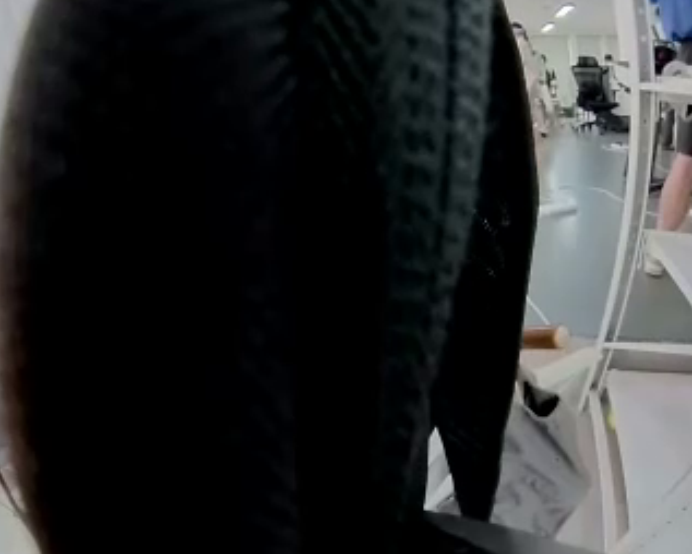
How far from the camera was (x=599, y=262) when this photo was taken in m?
1.266

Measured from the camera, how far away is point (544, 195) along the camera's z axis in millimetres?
2045

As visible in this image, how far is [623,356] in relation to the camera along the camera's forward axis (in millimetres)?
854

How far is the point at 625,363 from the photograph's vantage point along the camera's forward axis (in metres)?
0.862

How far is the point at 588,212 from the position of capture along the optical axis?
1.714 meters

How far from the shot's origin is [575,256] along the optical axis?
1.349 meters

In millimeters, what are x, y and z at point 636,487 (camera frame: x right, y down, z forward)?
(759, 495, 559)

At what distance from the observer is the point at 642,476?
57.4 centimetres

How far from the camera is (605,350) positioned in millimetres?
823

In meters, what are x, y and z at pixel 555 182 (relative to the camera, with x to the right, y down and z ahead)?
(1.518, -0.756, 2.218)

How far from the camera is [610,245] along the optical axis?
1.366 meters

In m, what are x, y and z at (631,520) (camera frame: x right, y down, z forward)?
(0.703, 0.540, 0.492)
